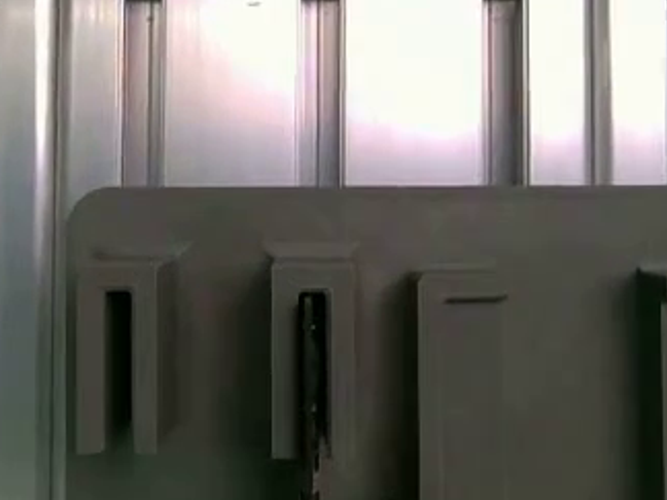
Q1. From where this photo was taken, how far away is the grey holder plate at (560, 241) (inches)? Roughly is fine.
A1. It's roughly 7in from the lens.

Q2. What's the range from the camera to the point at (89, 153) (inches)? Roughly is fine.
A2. Looks like 7in.

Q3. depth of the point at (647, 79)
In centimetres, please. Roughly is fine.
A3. Approximately 18cm.

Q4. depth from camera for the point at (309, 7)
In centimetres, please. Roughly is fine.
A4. I'd estimate 17cm.

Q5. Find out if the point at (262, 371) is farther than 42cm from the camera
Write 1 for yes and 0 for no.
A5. 0

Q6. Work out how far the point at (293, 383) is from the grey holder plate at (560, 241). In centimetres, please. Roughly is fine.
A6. Roughly 6cm in a straight line.

